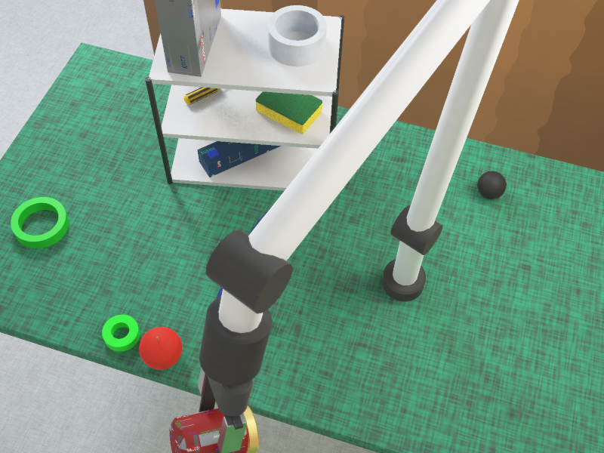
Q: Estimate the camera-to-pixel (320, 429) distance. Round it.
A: 4ft
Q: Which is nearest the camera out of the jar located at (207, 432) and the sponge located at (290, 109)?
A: The jar
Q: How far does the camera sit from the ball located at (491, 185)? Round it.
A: 5ft
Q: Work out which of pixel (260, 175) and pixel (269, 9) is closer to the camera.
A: Pixel (260, 175)
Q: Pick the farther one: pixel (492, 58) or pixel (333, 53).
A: Pixel (333, 53)
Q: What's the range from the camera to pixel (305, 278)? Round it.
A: 5ft
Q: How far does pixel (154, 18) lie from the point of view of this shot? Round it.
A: 7ft
